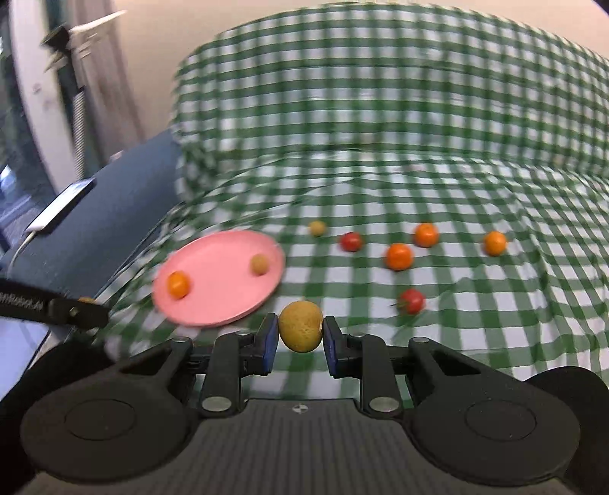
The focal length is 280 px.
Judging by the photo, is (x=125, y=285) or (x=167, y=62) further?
(x=167, y=62)

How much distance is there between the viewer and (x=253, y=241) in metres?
0.467

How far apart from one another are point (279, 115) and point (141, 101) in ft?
2.394

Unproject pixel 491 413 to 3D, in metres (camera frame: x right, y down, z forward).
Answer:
(0.042, 0.035, 0.045)

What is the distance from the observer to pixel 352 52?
581 mm

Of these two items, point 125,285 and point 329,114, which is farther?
point 329,114

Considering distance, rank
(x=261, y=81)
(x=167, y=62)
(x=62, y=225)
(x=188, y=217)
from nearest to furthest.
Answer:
(x=62, y=225) → (x=188, y=217) → (x=261, y=81) → (x=167, y=62)

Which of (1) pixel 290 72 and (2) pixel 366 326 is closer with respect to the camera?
(2) pixel 366 326

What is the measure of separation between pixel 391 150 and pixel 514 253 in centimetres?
43.0

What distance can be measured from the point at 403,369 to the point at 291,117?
709mm

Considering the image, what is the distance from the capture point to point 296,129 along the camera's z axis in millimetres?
685

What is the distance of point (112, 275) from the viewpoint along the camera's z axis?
407 millimetres

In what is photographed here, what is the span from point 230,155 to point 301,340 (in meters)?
0.672

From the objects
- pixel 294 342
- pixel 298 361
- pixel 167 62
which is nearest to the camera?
pixel 294 342

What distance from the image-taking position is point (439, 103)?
59.6cm

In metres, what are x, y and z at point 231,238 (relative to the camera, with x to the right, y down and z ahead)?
(-0.120, -0.028, 0.483)

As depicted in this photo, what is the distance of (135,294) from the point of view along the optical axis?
1.307 ft

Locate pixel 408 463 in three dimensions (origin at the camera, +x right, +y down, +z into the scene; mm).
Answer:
(19, 37, 38)

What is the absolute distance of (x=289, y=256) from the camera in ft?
1.510

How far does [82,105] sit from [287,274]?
0.863m

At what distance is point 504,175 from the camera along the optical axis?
1.829ft

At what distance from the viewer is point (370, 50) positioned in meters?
0.568

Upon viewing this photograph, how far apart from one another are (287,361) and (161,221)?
0.405 m
